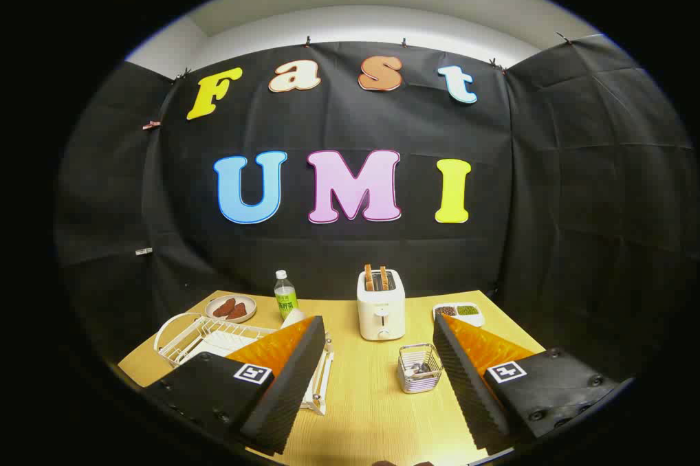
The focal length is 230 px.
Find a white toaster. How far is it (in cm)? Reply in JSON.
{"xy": [381, 306], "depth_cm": 51.4}
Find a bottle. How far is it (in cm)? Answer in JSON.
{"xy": [285, 294], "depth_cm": 55.3}
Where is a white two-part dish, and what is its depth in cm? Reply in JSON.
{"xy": [458, 312], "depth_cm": 65.2}
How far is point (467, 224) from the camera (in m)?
0.957
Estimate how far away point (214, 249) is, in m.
0.755
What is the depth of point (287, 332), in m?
0.113
